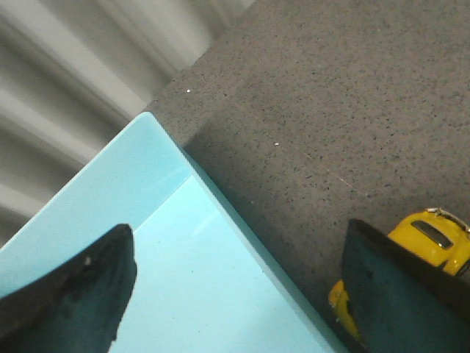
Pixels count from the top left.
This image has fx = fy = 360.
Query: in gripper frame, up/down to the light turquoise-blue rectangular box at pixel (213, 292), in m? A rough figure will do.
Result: down by 0.15 meters
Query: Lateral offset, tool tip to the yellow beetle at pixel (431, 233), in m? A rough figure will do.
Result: right by 0.13 meters
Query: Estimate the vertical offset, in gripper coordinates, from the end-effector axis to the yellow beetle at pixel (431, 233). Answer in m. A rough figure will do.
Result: down by 0.05 meters
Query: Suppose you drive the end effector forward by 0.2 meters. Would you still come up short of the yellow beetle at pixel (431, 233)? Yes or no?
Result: no
